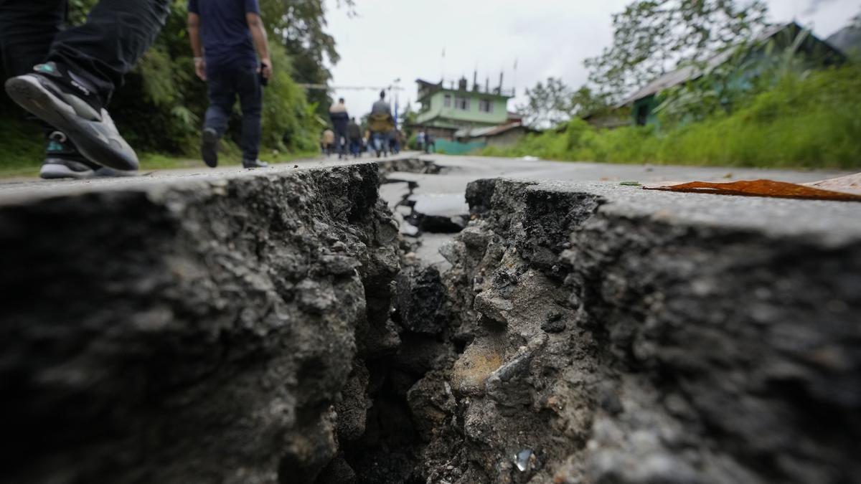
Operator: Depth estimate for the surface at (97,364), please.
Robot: 1.45 metres.
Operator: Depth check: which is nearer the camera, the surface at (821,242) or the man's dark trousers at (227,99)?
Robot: The surface at (821,242).
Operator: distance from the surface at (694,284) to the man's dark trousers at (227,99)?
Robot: 3.93 metres.
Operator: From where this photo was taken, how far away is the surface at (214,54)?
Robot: 3.62 metres.
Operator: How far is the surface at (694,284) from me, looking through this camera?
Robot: 1.51 metres.
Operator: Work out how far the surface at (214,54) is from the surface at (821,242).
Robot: 4.27 metres.
